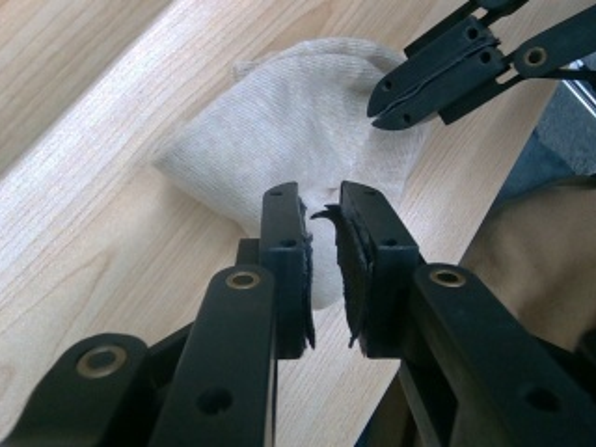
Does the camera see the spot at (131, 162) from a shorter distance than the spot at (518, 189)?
yes

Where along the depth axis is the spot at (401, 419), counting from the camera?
8.5 in

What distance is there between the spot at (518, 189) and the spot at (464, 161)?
3.8 in

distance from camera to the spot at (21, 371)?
5.2 in

